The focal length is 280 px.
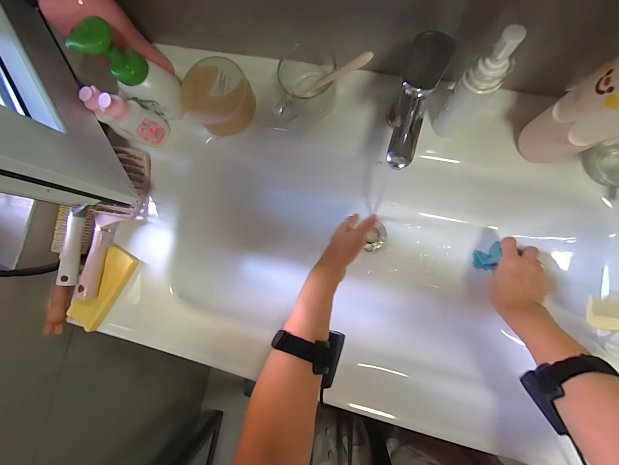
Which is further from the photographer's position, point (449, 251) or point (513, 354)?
point (449, 251)

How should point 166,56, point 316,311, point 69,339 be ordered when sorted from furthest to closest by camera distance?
point 69,339, point 166,56, point 316,311

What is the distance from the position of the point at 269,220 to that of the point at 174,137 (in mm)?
218

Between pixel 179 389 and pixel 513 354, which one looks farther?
pixel 179 389

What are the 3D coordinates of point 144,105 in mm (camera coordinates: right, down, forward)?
(-255, -196, 432)

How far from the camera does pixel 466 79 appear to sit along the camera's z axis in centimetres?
31.3

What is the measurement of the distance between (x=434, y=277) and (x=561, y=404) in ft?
0.803

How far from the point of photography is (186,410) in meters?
1.080

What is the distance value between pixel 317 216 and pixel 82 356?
0.580 metres

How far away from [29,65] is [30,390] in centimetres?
51.7

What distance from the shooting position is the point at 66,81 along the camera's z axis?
404mm

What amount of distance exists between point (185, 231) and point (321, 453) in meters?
0.456

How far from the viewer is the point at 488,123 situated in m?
0.441

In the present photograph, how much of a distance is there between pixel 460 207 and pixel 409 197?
0.297 ft

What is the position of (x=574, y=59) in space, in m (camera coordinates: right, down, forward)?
(0.367, -0.240, 0.388)

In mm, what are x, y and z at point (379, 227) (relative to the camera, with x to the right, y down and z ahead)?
(137, -11, 550)

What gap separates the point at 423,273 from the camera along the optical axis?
0.522 meters

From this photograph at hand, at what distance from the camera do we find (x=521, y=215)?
46.4 centimetres

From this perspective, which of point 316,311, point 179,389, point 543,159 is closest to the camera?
point 316,311

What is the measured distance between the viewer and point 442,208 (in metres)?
0.525

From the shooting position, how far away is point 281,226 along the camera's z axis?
0.555 meters

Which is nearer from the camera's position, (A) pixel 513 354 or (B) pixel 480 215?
(A) pixel 513 354

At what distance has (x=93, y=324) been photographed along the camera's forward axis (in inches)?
17.71
